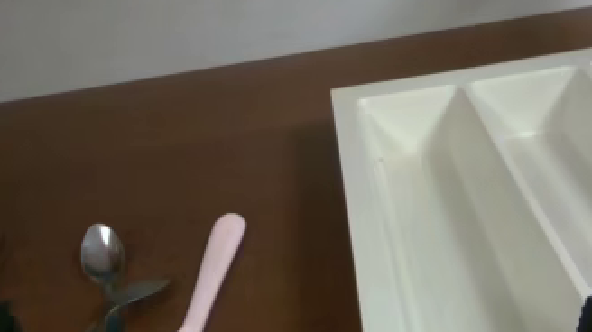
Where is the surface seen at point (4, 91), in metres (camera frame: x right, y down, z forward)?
(-0.317, -0.082, 0.634)

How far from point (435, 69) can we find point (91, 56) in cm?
35.5

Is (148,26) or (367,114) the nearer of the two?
(367,114)

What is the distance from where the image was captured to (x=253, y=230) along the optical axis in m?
0.393

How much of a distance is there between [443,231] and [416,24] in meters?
0.303

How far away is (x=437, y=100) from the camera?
417mm

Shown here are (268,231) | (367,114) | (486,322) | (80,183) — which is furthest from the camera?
(80,183)

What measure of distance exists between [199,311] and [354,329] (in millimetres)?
90

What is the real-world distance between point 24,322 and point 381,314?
0.734 ft

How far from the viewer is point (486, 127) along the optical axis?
39.2cm

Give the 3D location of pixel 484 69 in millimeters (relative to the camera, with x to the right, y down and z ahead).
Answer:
(136, -70, 416)

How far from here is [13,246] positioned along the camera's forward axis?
0.423 metres

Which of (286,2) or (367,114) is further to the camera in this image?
(286,2)

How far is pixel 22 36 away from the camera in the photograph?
0.603m

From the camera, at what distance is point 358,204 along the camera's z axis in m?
0.328

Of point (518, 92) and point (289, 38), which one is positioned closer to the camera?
point (518, 92)

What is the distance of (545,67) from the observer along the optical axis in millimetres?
401

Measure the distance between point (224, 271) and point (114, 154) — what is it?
0.641ft

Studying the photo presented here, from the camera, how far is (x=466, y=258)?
1.132 feet

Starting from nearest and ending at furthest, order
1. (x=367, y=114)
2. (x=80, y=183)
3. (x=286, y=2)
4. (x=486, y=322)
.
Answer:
(x=486, y=322)
(x=367, y=114)
(x=80, y=183)
(x=286, y=2)

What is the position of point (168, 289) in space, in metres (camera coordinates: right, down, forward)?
(-0.077, 0.074, 0.362)

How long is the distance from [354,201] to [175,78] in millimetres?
347

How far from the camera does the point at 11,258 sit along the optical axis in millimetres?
412
